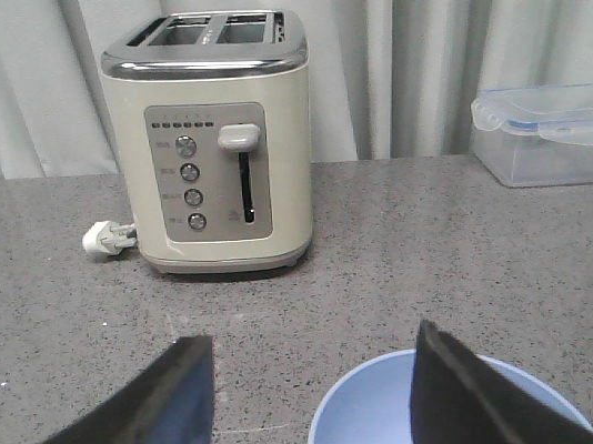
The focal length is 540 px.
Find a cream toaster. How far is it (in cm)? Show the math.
Location: (205, 89)
Opposite edges: (117, 144), (309, 139)
Apparent size = sqrt((309 - 117)**2 + (144 - 139)**2) = 192 px
Physical size ~ 14.2 cm
Distance = focal length * physical size / apparent size = 540 * 14.2 / 192 = 39.9 cm
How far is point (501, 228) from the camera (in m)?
0.524
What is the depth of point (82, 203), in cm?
60.0
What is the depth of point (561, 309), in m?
0.417
